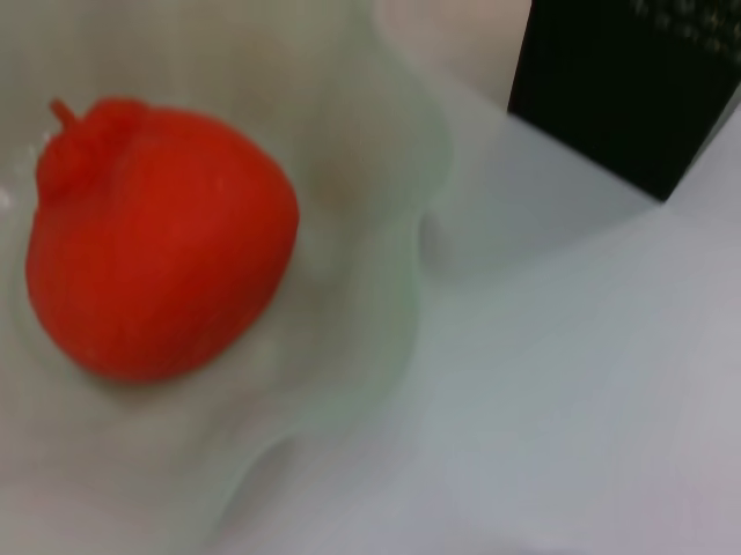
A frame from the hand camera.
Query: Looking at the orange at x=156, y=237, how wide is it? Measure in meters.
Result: 0.077 meters
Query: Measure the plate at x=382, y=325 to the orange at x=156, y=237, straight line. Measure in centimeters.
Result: 9.1 centimeters
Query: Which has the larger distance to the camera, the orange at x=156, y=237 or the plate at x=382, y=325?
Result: the plate
